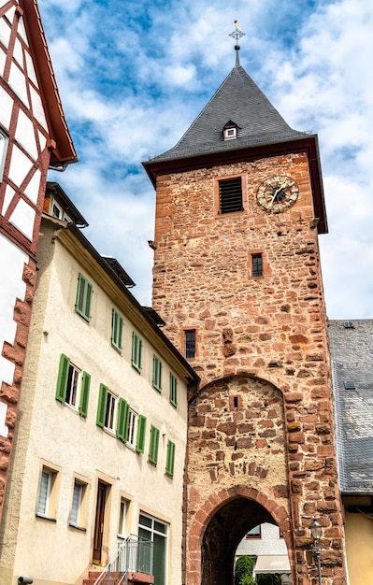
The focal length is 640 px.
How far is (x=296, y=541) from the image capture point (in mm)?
14688

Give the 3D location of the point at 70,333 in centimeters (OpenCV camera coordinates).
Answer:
(-189, 66, 1048)

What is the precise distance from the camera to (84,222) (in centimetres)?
1253

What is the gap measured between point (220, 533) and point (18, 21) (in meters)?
14.1

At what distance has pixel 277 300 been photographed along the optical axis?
58.0 feet

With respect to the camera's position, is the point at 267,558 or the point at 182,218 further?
the point at 267,558

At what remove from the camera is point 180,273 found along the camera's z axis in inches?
747

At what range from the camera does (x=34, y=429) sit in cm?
894

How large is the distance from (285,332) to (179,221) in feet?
16.6

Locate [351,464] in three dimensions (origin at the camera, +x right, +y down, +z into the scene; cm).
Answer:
(434, 452, 1686)

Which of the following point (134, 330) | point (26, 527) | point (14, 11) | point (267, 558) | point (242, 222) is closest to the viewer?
point (26, 527)

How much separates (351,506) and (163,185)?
11.1 metres

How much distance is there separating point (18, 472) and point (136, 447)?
14.5ft

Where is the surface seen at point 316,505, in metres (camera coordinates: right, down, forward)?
(3.02, 4.94, 14.92)

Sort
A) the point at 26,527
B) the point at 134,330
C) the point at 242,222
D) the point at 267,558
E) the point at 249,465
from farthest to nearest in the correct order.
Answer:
the point at 267,558 > the point at 242,222 > the point at 249,465 > the point at 134,330 > the point at 26,527

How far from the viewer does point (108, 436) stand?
11.5 meters

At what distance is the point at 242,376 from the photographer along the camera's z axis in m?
17.1

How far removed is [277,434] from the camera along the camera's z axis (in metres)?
16.1

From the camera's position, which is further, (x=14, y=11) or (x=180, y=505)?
(x=180, y=505)

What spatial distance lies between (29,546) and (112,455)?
323 centimetres

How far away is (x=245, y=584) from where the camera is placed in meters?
31.9

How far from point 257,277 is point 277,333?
1859 millimetres
